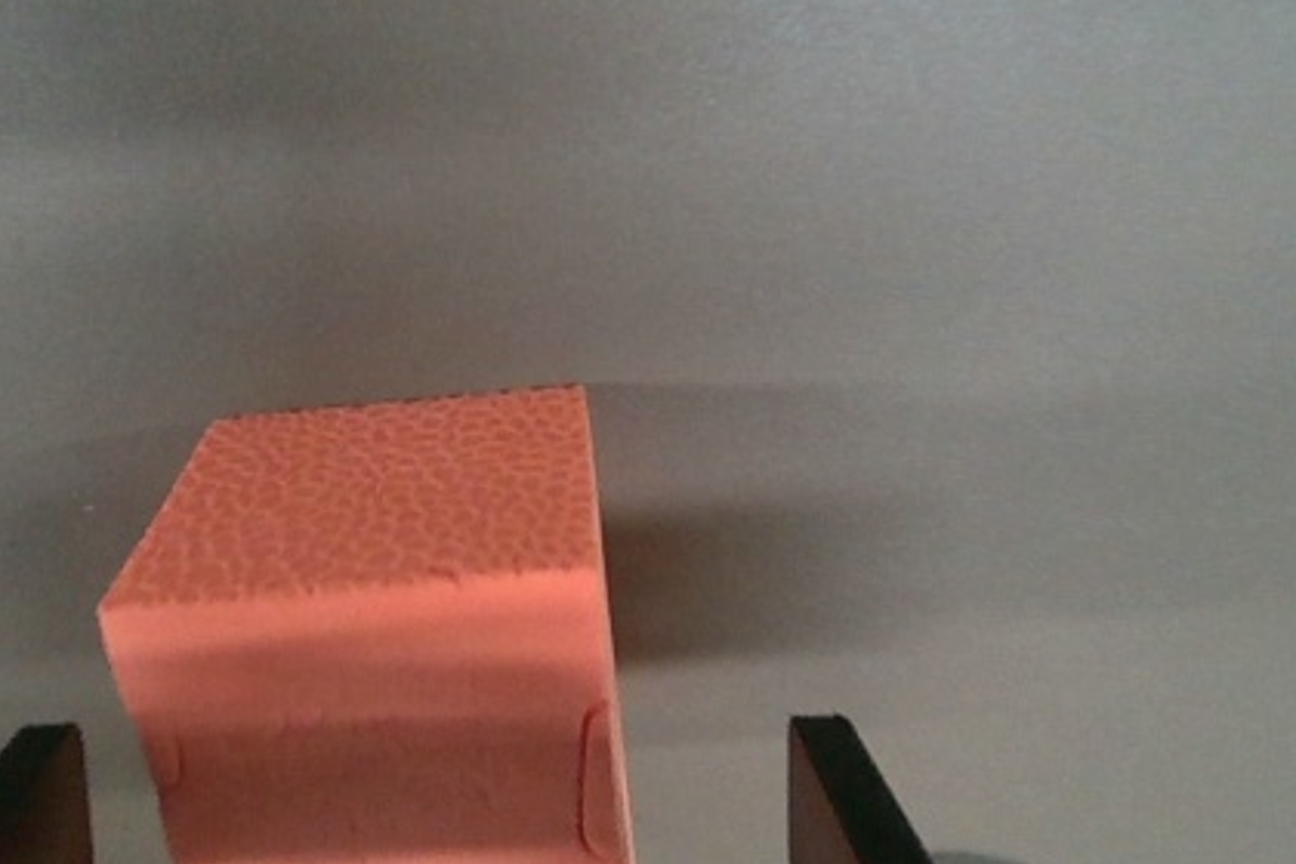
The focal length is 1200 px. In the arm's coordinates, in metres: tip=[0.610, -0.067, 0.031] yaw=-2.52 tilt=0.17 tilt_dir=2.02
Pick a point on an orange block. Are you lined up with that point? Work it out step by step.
Orange block: at (359, 609)
Spot straight below the gripper: (441, 748)
Offset right in the picture ≈ -0.006 m
Offset up in the picture ≈ 0.035 m
Picture right, in the arm's axes = (cos(yaw), sin(yaw)) = (cos(-2.52), sin(-2.52)) = (-0.813, -0.582)
Picture up, in the arm's axes = (-sin(yaw), cos(yaw)) = (0.582, -0.813)
Move = offset right × picture right + offset up × picture up = -0.006 × (-0.813, -0.582) + 0.035 × (0.582, -0.813) = (0.025, -0.025) m
New position = tip + move = (0.610, -0.067) + (0.025, -0.025) = (0.635, -0.092) m
Length of the move = √(0.025² + (-0.025)²) = 0.035 m
Lined up (within 0.02 m)? 0.035 ≥ 0.02, so no
